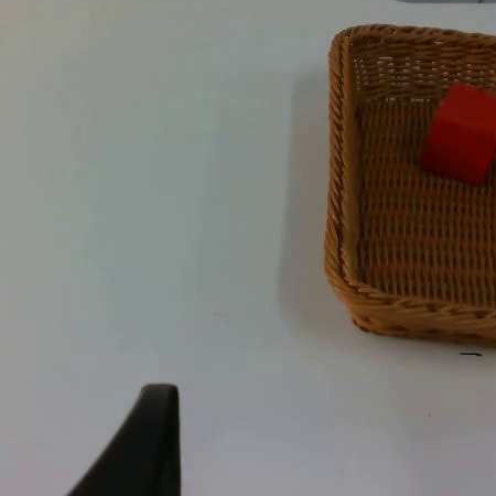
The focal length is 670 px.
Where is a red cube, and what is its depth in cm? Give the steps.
Pixel: (467, 132)
Edges: (453, 178), (482, 90)
Span in the image = sqrt((482 - 453)^2 + (178 - 90)^2) = 93 px
Physical span: about 6.8 cm
Distance = focal length * physical span / span in the image = 670 * 6.8 / 93 = 49.0 cm
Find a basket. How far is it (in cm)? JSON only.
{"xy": [337, 186], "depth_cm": 45.6}
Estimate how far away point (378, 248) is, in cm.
48.7
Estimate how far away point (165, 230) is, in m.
0.514
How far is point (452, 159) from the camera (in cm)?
51.1
